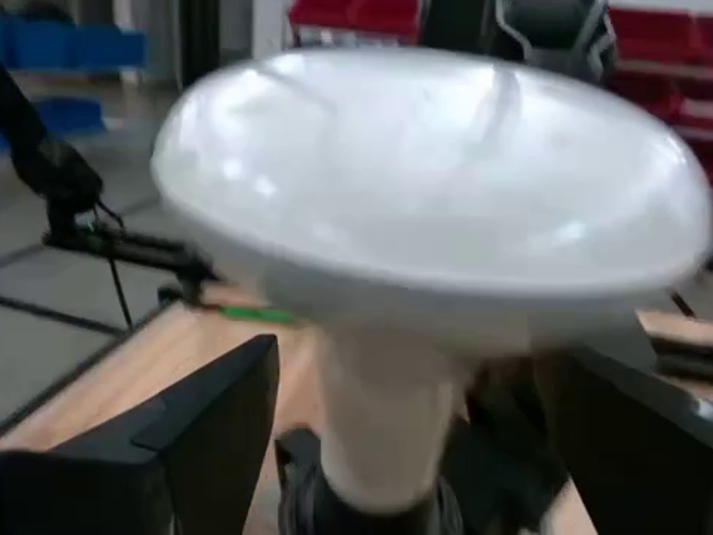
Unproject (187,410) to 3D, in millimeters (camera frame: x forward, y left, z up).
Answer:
(67, 24, -20)

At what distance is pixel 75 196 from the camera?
27.67 inches

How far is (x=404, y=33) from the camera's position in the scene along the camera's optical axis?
3714mm

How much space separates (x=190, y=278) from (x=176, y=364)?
0.187 m

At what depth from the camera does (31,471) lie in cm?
3.7

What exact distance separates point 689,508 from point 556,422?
33mm

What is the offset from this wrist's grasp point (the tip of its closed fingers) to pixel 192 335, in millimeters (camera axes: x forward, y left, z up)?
(457, 204, -61)

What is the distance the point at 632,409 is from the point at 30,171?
0.777 meters

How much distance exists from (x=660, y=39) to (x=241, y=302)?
124.06 inches

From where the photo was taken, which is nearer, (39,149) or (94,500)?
(94,500)

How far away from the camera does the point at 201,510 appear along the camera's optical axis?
2.63 inches

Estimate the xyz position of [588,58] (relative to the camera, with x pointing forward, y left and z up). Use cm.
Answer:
(30.5, -15.0, 13.4)

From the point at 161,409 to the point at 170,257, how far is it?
2.233ft

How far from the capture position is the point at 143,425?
0.207ft

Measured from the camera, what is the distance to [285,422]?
0.452 m

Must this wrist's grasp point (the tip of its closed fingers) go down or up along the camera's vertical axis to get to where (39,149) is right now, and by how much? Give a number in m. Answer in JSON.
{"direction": "up", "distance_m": 0.175}

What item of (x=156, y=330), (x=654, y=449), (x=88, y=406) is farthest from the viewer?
(x=156, y=330)

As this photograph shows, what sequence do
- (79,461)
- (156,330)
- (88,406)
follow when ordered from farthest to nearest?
(156,330) → (88,406) → (79,461)

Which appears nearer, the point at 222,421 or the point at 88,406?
the point at 222,421

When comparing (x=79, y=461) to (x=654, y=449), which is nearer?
(x=79, y=461)

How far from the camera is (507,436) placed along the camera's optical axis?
19.8cm

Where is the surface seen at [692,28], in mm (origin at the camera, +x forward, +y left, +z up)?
(2709, -1935, 1370)

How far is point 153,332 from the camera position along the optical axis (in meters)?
0.565

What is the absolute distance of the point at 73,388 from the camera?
46.7 cm

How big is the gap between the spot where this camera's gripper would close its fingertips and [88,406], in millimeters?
444

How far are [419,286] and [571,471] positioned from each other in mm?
54

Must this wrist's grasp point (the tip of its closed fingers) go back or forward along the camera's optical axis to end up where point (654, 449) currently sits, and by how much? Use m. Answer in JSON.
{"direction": "back", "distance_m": 0.041}
